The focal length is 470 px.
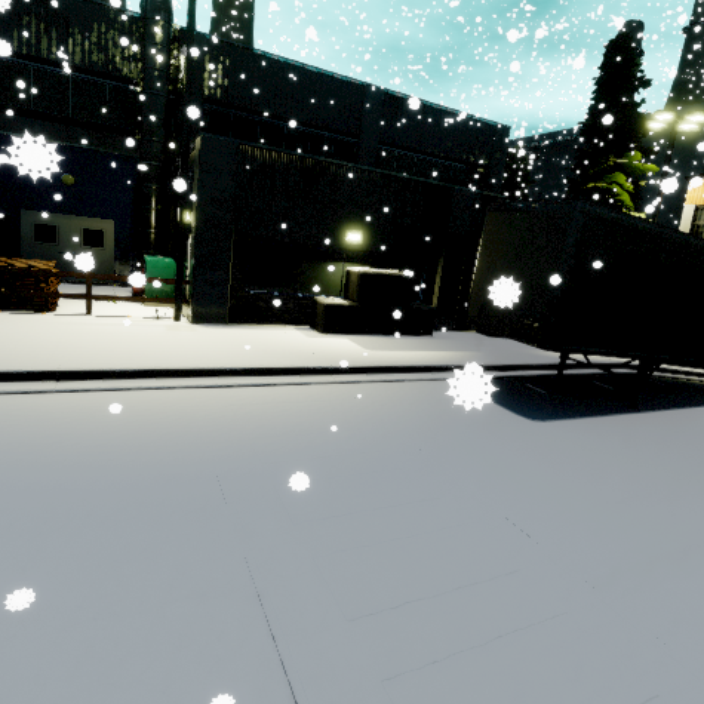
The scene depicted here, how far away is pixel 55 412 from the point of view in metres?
7.31

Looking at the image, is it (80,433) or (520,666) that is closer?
(520,666)

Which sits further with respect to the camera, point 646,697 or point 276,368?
point 276,368

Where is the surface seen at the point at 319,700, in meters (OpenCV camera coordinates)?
(-0.20, 2.28, 3.24)

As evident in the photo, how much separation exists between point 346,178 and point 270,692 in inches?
523

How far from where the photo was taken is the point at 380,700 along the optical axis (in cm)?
327

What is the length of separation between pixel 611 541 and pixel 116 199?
20.0 meters

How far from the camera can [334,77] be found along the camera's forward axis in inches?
826

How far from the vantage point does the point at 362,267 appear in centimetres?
1435

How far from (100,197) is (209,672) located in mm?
19416

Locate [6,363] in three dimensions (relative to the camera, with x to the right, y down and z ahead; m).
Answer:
(-5.82, 0.17, 8.42)

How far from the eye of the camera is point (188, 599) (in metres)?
4.02

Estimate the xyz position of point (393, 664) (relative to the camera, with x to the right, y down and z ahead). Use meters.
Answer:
(0.31, 2.28, 3.56)

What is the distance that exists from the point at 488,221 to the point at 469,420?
4.64 meters

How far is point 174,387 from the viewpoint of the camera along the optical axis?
884 centimetres

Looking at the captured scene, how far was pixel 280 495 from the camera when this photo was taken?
223 inches

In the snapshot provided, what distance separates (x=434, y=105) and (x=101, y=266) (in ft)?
56.4

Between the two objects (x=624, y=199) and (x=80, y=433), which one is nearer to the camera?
(x=80, y=433)

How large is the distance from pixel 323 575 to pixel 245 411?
163 inches

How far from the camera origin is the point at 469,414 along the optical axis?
30.1 feet

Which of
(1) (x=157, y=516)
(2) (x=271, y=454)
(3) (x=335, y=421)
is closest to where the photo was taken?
(1) (x=157, y=516)

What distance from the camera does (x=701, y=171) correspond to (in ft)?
109

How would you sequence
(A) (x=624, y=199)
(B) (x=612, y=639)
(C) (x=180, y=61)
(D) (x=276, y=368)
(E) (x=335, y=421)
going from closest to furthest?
(B) (x=612, y=639) < (E) (x=335, y=421) < (D) (x=276, y=368) < (C) (x=180, y=61) < (A) (x=624, y=199)
